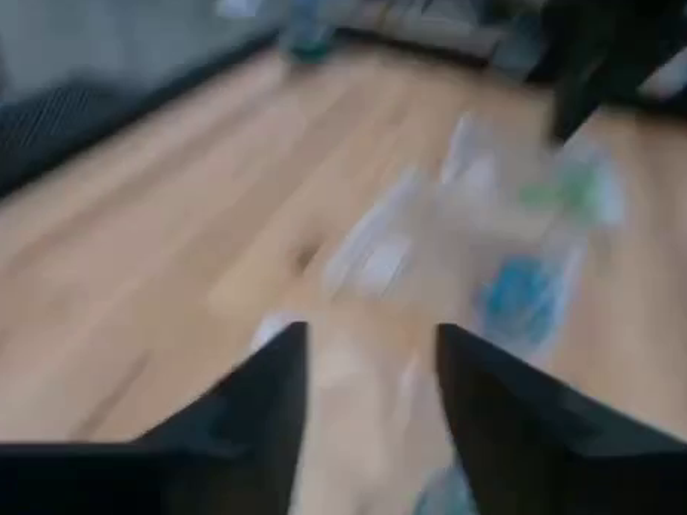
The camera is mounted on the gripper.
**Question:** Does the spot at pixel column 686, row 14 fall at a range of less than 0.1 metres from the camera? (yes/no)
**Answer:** No

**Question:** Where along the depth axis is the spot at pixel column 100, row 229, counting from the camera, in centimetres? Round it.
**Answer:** 33 centimetres

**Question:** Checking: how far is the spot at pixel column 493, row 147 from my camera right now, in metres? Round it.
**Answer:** 0.47 metres

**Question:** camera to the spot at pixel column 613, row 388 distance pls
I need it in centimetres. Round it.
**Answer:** 28 centimetres

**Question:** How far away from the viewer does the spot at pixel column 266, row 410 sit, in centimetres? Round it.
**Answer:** 7 centimetres

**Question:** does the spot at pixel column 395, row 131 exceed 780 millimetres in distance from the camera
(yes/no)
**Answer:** No

